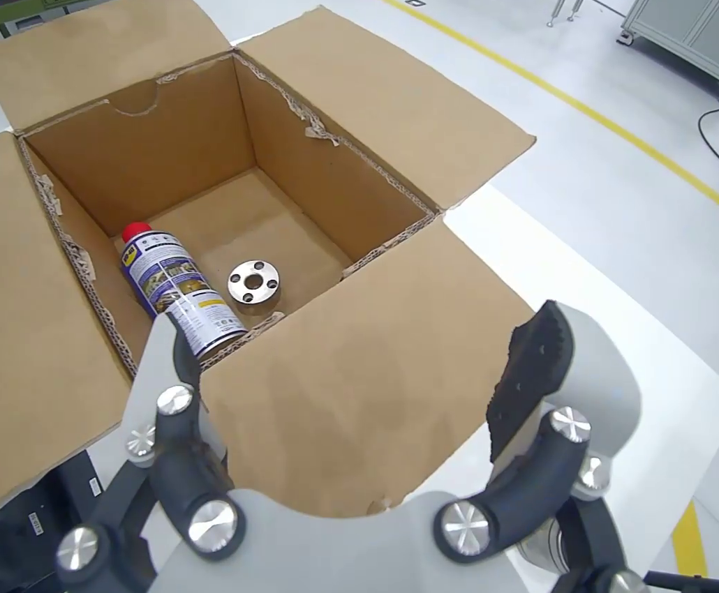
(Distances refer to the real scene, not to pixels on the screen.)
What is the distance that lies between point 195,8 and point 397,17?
2.533 metres

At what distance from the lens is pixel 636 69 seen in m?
2.145

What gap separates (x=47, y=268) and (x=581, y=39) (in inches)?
131.83

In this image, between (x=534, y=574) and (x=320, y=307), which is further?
(x=534, y=574)

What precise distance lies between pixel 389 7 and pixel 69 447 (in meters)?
3.107

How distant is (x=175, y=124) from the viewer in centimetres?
36.2

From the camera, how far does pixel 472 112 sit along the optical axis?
0.297 m

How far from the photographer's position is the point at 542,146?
1644 millimetres

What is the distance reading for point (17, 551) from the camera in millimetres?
478

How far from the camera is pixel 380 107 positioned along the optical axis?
0.983ft

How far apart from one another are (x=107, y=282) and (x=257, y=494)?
268 millimetres

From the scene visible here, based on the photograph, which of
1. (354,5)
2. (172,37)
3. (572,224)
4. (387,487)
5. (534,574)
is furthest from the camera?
(354,5)

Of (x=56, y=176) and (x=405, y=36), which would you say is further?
(x=405, y=36)

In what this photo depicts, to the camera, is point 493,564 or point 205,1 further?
point 205,1

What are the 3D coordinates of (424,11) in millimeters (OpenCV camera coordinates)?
(466, -2073, 2332)

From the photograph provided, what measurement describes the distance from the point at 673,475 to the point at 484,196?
0.399 meters

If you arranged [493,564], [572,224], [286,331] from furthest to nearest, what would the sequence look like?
[572,224], [286,331], [493,564]

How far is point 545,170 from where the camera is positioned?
61.19 inches

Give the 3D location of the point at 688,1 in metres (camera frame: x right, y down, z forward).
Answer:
(2.191, -1.966, 1.922)

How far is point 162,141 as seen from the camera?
1.203ft

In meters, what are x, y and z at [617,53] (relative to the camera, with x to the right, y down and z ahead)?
(1.857, -1.752, 2.240)

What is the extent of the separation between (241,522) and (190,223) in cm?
43.3

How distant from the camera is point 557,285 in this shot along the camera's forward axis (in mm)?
422
